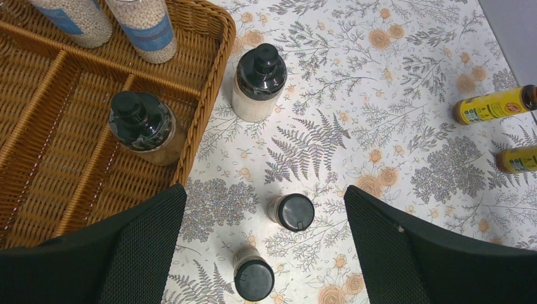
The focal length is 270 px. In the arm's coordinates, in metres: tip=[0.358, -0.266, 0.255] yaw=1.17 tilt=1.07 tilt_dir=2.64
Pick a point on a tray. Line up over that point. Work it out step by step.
Tray: at (57, 164)
Going straight down, the gripper lands at: (235, 200)
Offset right in the image ≈ -0.232 m
Offset up in the image ≈ 0.042 m
Image right, in the arm's axes = (cos(yaw), sin(yaw)) = (cos(1.17), sin(1.17)) = (0.390, 0.921)
Image up, in the arm's axes = (-sin(yaw), cos(yaw)) = (-0.921, 0.390)
Move = offset right × image right + offset up × image up = -0.232 × (0.390, 0.921) + 0.042 × (-0.921, 0.390) = (-0.129, -0.197) m
New position = tip + move = (0.358, -0.266) + (-0.129, -0.197) = (0.229, -0.463) m
Distance to move = √((-0.129)² + (-0.197)²) = 0.235 m
Lined up to begin with (within 0.02 m)? 0.235 ≥ 0.02, so no
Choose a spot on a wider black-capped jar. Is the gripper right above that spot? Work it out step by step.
Wider black-capped jar: at (258, 82)
Going straight down, the gripper lands at: (235, 200)
Offset right in the image ≈ 0.015 m
Offset up in the image ≈ 0.126 m
Image right, in the arm's axes = (cos(yaw), sin(yaw)) = (cos(1.17), sin(1.17)) = (0.390, 0.921)
Image up, in the arm's axes = (-sin(yaw), cos(yaw)) = (-0.921, 0.390)
Move = offset right × image right + offset up × image up = 0.015 × (0.390, 0.921) + 0.126 × (-0.921, 0.390) = (-0.110, 0.063) m
New position = tip + move = (0.358, -0.266) + (-0.110, 0.063) = (0.248, -0.203) m
Distance to move = √((-0.110)² + 0.063²) = 0.127 m
Lined up (within 0.02 m)? 0.127 ≥ 0.02, so no
